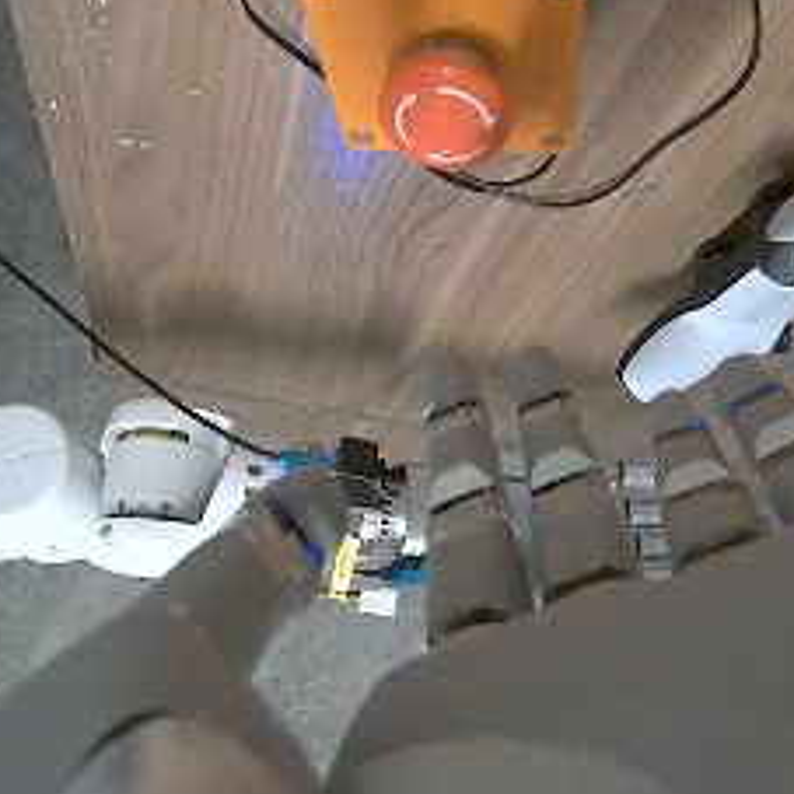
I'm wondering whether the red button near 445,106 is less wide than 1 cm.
no
